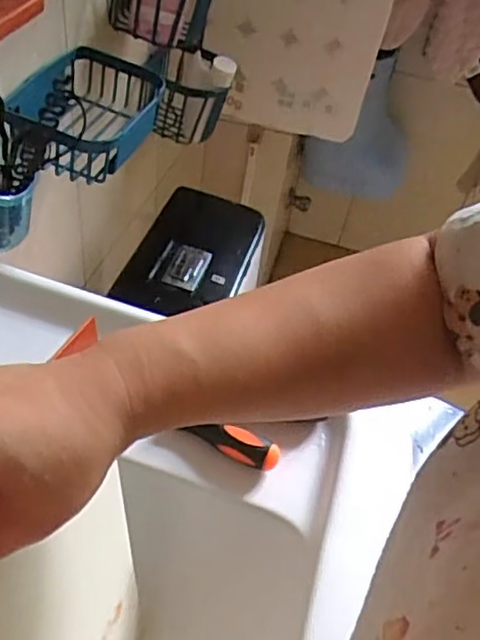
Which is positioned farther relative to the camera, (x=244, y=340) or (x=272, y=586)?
(x=272, y=586)

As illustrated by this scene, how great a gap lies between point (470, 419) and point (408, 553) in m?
0.061

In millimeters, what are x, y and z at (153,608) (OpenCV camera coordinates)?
(-69, 225, 479)

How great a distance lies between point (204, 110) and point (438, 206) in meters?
1.034

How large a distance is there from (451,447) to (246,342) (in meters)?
0.098

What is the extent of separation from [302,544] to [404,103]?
1257mm

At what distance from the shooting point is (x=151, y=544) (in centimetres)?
48.9

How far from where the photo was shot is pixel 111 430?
0.830ft

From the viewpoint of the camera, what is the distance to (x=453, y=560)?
231 mm

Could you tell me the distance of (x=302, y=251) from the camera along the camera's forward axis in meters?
2.098

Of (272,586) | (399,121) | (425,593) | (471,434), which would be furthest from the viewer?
(399,121)

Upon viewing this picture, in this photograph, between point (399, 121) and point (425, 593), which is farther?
point (399, 121)

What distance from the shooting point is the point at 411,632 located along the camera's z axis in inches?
9.18

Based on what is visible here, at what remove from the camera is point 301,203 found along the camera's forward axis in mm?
1769

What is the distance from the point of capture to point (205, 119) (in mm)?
969

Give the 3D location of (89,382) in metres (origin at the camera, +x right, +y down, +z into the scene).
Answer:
(-0.064, 0.026, 0.255)

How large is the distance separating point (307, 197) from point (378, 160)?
0.708ft

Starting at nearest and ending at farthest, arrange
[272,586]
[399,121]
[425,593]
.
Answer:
[425,593]
[272,586]
[399,121]

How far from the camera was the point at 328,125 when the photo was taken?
3.815ft

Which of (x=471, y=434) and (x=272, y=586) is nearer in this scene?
(x=471, y=434)

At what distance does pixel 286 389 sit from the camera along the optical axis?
297 millimetres

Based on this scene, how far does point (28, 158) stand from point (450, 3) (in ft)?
2.841

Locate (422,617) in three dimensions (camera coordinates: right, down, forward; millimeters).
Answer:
(65, 108, 232)
